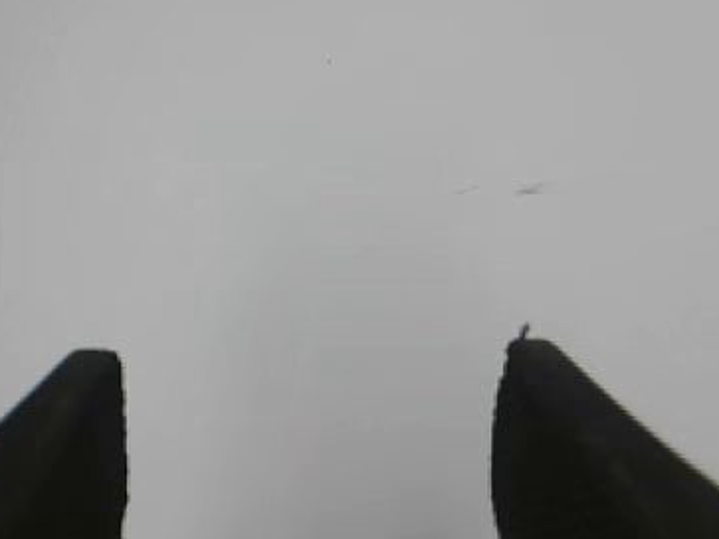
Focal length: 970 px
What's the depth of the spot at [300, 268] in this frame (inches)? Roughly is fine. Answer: 14 inches
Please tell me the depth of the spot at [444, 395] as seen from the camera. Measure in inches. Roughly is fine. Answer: 14 inches
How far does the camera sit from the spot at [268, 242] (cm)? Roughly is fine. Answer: 37 centimetres
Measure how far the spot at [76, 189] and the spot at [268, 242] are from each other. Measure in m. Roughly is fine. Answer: 0.08 metres
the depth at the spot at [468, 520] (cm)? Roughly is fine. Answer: 33 centimetres
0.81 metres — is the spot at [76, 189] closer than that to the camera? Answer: yes
